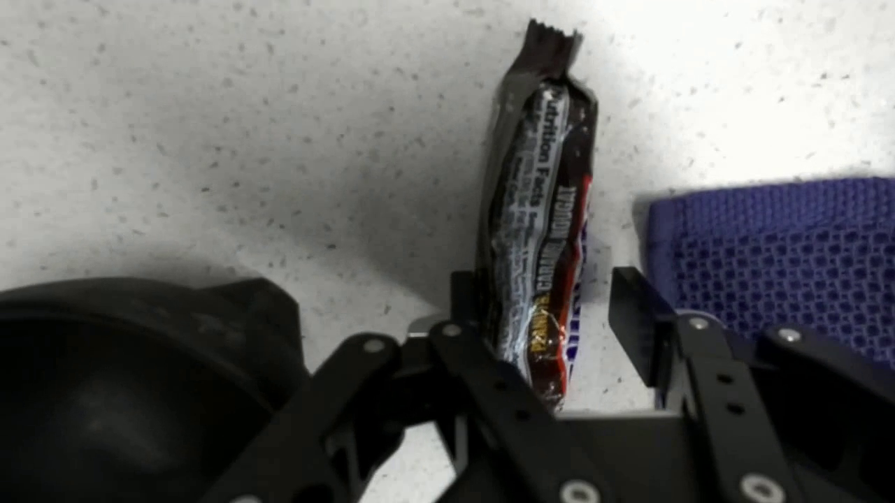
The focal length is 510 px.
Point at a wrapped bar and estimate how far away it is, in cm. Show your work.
Pixel: (539, 230)
Endpoints: (481, 210), (586, 219)
Apparent size = √((586 - 481)² + (219 - 210)²) = 105 px
True size ≈ 2.9 cm
Depth = focal length · true size / apparent size = 510 · 2.9 / 105 = 14.1 cm
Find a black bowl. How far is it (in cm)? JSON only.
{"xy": [133, 404], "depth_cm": 18.7}
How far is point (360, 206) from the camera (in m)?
0.167
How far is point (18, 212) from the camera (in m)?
0.170
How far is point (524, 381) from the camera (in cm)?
9.7
